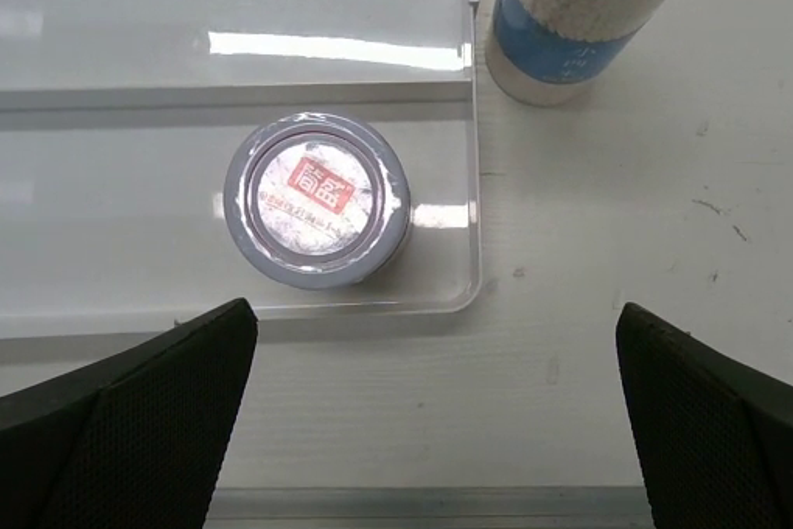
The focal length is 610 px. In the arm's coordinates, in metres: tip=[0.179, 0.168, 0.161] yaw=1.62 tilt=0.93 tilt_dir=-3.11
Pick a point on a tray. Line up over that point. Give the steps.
Tray: pixel (146, 24)
Where the gripper would land: (439, 296)
Gap right in the picture ≈ -0.143 m
Gap up in the picture ≈ 0.131 m
Picture right, in the arm's axes = (cos(yaw), sin(yaw)) = (cos(1.62), sin(1.62)) = (-0.049, 0.999)
Picture up, in the arm's axes = (-sin(yaw), cos(yaw)) = (-0.999, -0.049)
Move = gap right × picture right + gap up × picture up = -0.143 × (-0.049, 0.999) + 0.131 × (-0.999, -0.049) = (-0.124, -0.149) m
New position = tip + move = (0.179, 0.168) + (-0.124, -0.149) = (0.055, 0.019) m
Length of the move = √((-0.124)² + (-0.149)²) = 0.194 m
Lined up already (within 0.02 m)? 0.194 ≥ 0.02, so no
